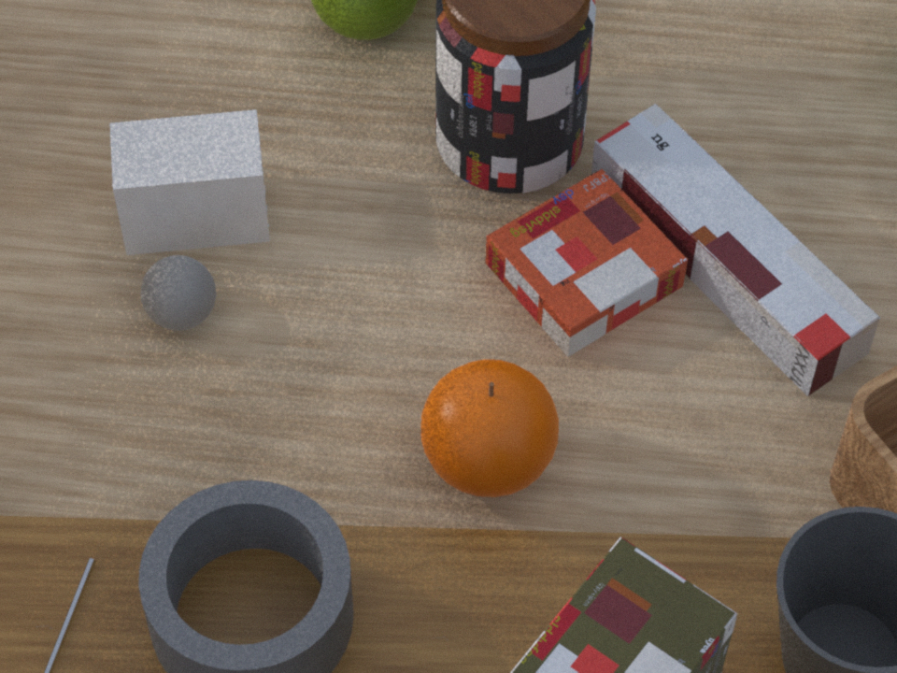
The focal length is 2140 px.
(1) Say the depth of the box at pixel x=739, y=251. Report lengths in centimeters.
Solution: ~115.1 cm
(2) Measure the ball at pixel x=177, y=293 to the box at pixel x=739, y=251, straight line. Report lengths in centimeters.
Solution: ~30.2 cm
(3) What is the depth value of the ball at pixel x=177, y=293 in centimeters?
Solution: ~113.5 cm
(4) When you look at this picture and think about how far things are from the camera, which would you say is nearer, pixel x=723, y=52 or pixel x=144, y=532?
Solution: pixel x=144, y=532
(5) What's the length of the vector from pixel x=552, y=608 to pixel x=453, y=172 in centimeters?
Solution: ~27.6 cm
